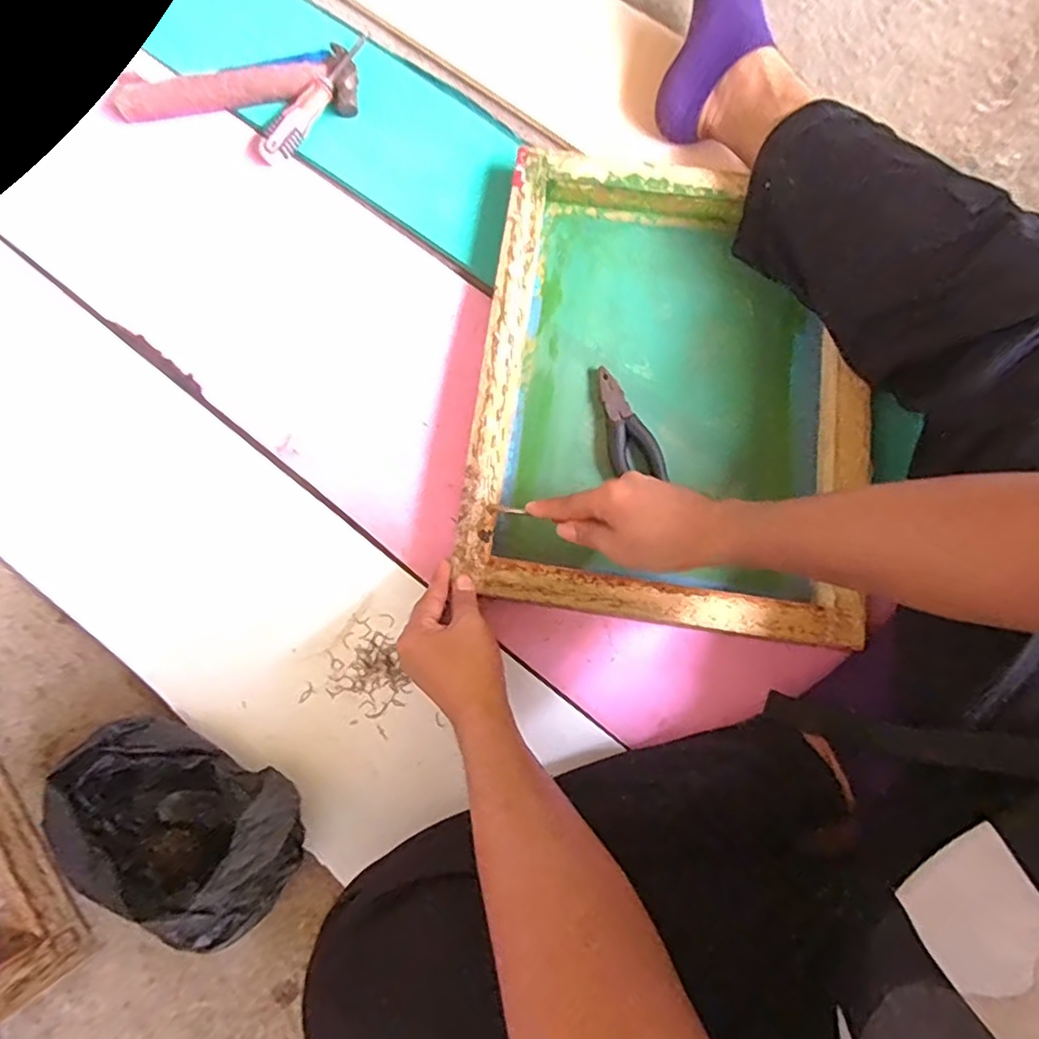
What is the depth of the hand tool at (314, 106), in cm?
67.9
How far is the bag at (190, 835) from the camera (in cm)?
50.4
